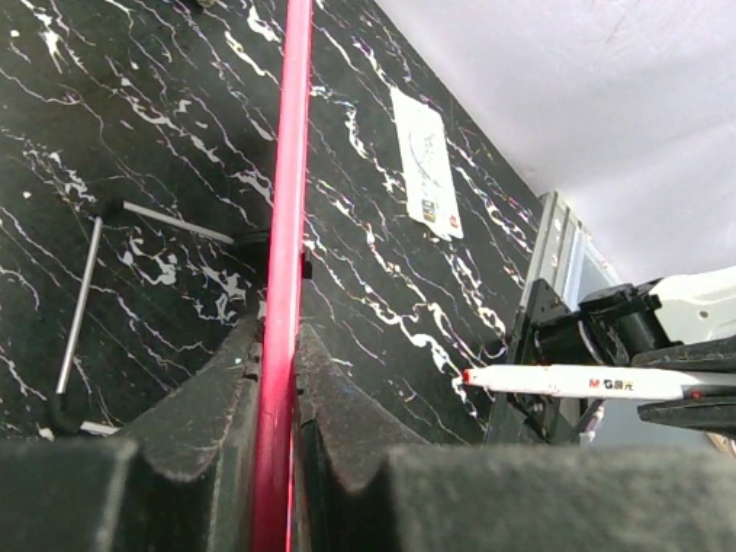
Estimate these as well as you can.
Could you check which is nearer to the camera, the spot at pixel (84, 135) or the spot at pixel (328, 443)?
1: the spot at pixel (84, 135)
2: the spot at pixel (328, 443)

2

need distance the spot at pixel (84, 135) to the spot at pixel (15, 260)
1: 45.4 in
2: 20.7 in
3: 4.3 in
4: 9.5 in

3

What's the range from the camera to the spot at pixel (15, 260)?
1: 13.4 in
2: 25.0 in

1

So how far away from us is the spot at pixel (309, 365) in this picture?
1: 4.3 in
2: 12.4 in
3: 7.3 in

1

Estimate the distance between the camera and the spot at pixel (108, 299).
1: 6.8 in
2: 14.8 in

2

